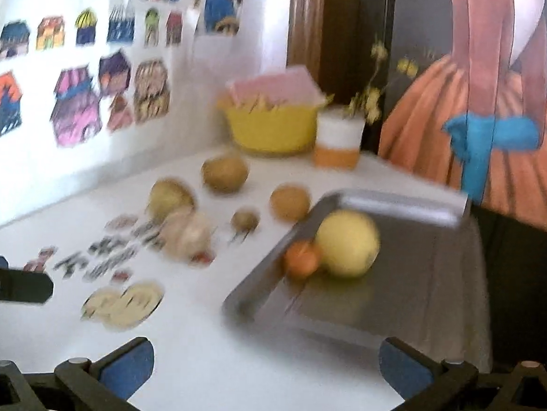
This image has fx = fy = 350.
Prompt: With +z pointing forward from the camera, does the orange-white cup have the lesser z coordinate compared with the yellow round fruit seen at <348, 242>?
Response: no

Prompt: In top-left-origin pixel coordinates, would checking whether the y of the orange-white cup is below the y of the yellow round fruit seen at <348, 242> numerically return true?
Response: yes

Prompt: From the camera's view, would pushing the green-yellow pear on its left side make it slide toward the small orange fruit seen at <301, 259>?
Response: yes

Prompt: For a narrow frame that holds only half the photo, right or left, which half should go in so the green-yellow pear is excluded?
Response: right

